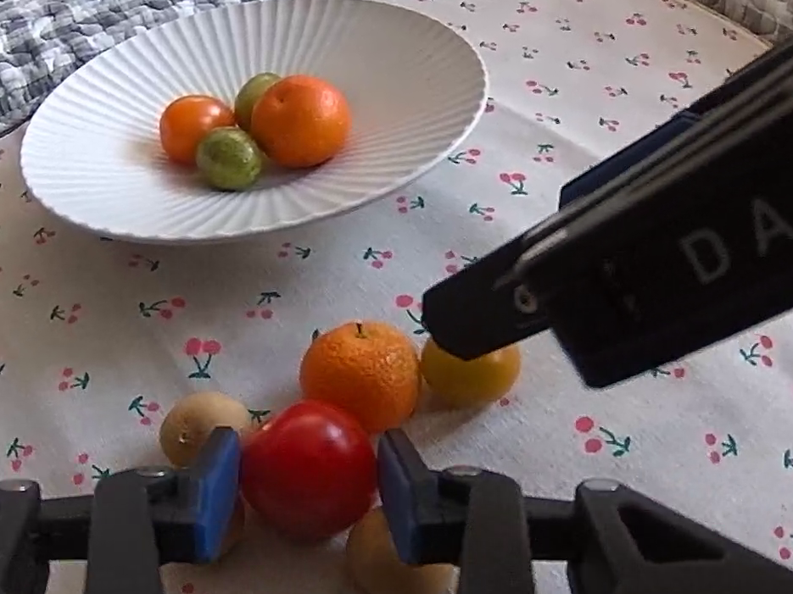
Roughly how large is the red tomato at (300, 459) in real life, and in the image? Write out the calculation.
True size ≈ 3.3 cm
Opposite edges: (271, 418), (349, 526)
Apparent size = sqrt((349 - 271)^2 + (526 - 418)^2) = 133 px
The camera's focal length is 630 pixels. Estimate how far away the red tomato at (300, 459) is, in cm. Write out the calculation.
Depth = focal length * true size / apparent size = 630 * 3.3 / 133 = 15.6 cm
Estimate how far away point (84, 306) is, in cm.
24.5
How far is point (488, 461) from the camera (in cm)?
18.2
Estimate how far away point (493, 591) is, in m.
0.067
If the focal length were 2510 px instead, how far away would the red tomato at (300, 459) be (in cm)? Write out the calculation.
Depth = focal length * true size / apparent size = 2510 * 3.3 / 133 = 62.3 cm
